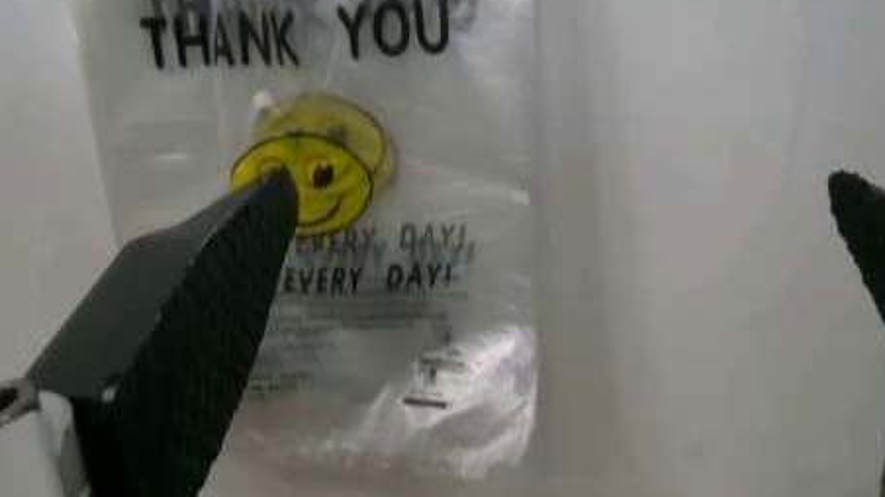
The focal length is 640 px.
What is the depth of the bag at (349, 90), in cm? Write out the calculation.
Real size ≈ 32.7 cm
Edge pixels: (89, 92), (532, 90)
Apparent size = √((532 − 89)² + (92 − 90)²) = 443 px
Depth = focal length × real size / apparent size = 640 × 32.7 / 443 = 47.2 cm
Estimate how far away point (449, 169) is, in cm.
46.2
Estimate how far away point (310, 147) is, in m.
0.47
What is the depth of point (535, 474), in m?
0.58
